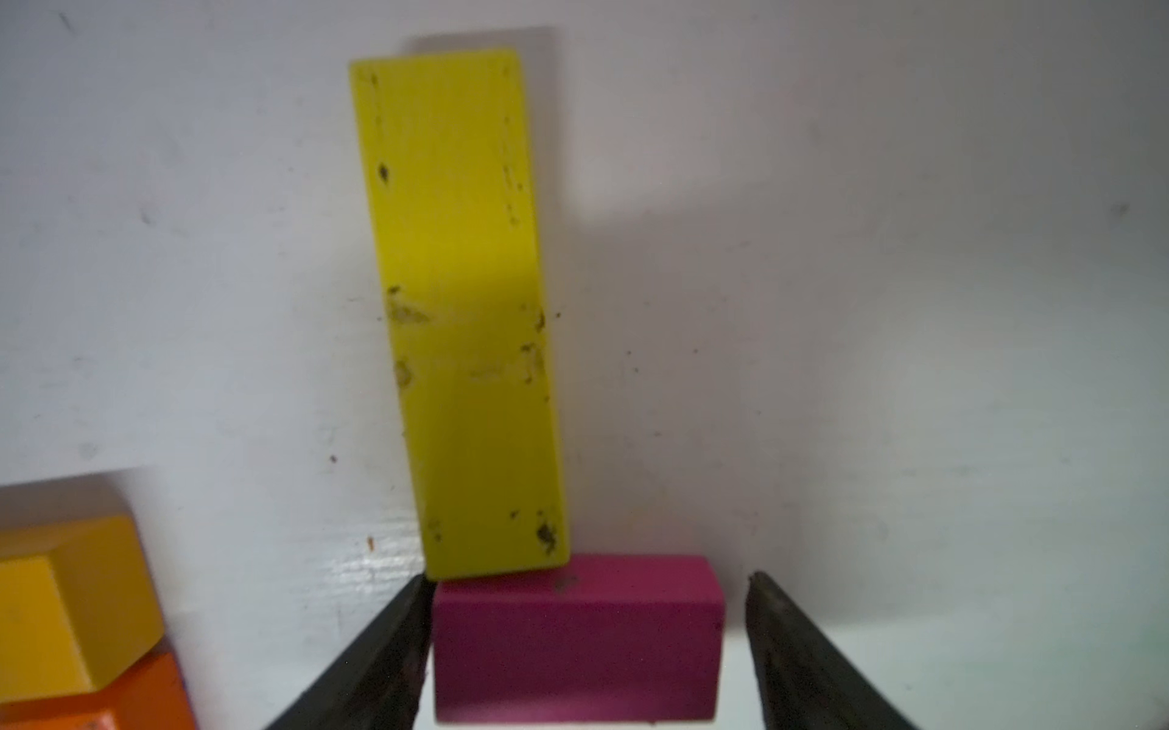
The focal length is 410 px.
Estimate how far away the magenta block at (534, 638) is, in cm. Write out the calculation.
Physical size ≈ 5.5 cm
Edge pixels: (432, 640), (723, 637)
Size in pixels = √((723 - 432)² + (640 - 637)²) = 291 px
Depth = focal length · physical size / size in pixels = 410 · 5.5 / 291 = 7.7 cm
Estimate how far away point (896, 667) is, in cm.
10.5
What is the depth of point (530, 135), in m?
0.080
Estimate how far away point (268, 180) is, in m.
0.078
